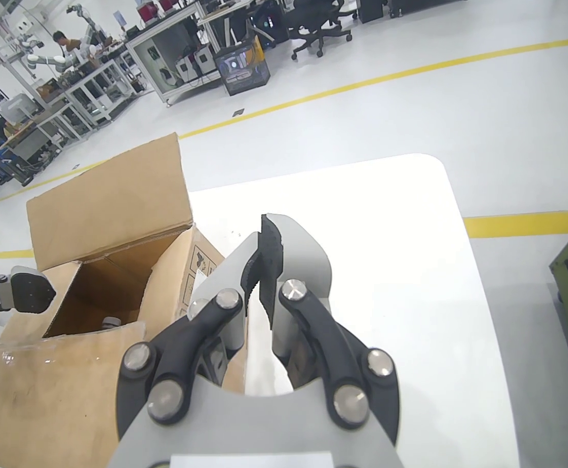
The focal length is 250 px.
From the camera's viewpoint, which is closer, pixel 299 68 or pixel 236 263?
pixel 236 263

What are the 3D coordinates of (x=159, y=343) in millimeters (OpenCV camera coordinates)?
(-38, 33, 71)

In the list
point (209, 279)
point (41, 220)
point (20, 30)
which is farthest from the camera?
point (20, 30)

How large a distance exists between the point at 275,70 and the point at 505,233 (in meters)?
2.838

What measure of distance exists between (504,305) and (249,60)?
9.548 feet

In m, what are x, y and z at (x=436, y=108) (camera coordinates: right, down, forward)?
(0.944, -0.780, 1.519)

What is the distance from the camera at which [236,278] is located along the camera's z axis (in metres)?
0.096

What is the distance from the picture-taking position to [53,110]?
3.646 m

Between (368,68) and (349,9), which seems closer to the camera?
(368,68)

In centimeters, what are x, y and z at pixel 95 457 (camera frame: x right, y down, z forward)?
(-12.8, 15.4, 14.6)

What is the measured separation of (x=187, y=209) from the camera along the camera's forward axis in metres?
0.283

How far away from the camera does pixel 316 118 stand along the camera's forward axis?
1881mm

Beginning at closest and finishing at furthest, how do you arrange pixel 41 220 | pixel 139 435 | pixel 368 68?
pixel 139 435 < pixel 41 220 < pixel 368 68

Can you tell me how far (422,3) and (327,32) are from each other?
44.02 inches

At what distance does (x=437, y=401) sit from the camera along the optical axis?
0.811 feet

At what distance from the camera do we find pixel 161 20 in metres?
2.663

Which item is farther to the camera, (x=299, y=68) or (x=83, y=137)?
(x=83, y=137)

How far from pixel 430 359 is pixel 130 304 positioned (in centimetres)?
45.6

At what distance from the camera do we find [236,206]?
538 mm

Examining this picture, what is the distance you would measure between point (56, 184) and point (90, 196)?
13.393ft

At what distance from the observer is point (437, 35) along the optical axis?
2.108 metres

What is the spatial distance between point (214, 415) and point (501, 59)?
2515 mm

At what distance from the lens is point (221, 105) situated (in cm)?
269.4
